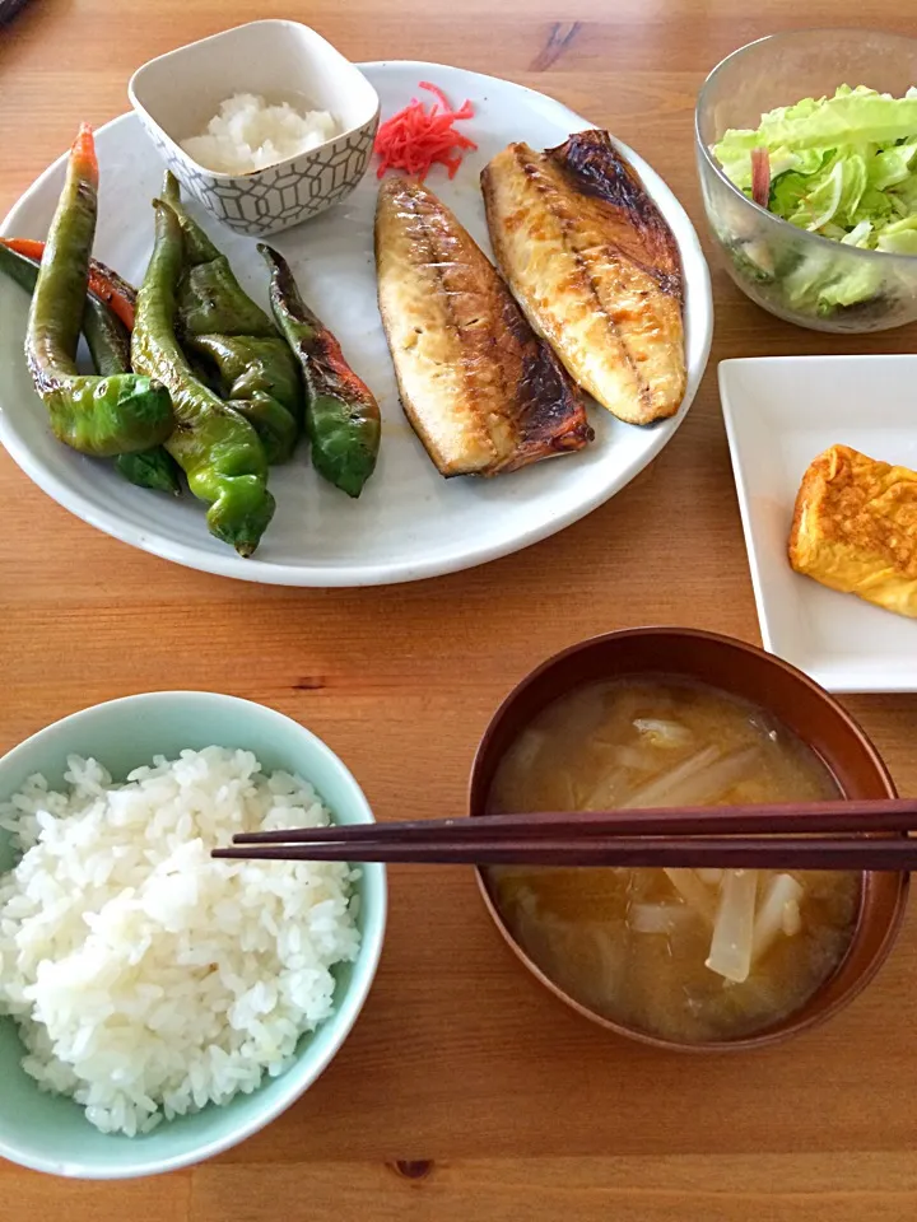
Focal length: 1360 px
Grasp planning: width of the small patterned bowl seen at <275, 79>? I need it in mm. 91
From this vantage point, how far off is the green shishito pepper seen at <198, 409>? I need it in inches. 16.6
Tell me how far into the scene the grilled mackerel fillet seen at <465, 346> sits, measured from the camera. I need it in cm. 46.5
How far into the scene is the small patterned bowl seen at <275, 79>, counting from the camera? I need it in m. 0.521
